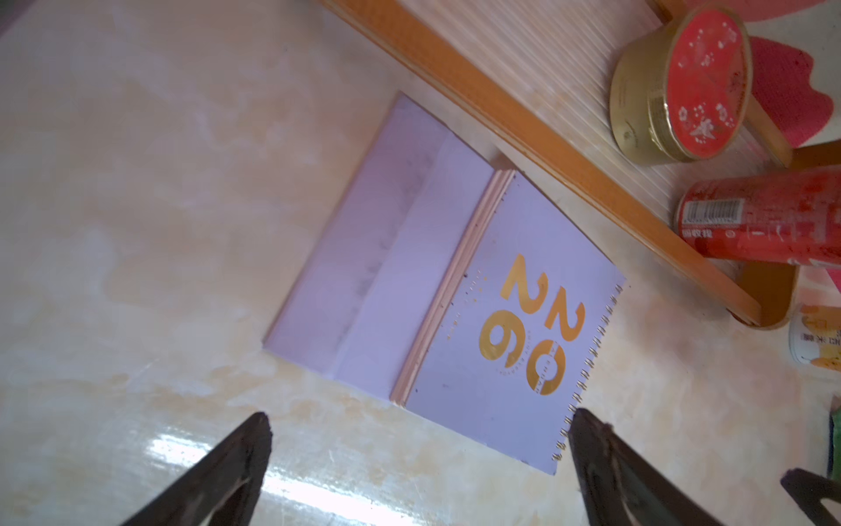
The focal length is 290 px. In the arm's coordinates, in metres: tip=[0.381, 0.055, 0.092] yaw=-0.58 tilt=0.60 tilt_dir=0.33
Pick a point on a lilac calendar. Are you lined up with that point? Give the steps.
Lilac calendar: pixel (491, 319)
Going straight down, the gripper lands at: (364, 355)
Offset right in the image ≈ 0.078 m
Offset up in the image ≈ 0.014 m
Image right, in the arm's axes = (cos(yaw), sin(yaw)) = (cos(-0.58), sin(-0.58)) = (0.836, -0.548)
Image up, in the arm's axes = (-sin(yaw), cos(yaw)) = (0.548, 0.836)
Move = offset right × image right + offset up × image up = 0.078 × (0.836, -0.548) + 0.014 × (0.548, 0.836) = (0.073, -0.031) m
Goal = tip + move = (0.381, 0.055) + (0.073, -0.031) = (0.454, 0.024) m
Distance to move = √(0.073² + (-0.031)²) = 0.079 m
Lined up (within 0.02 m)? 0.079 ≥ 0.02, so no
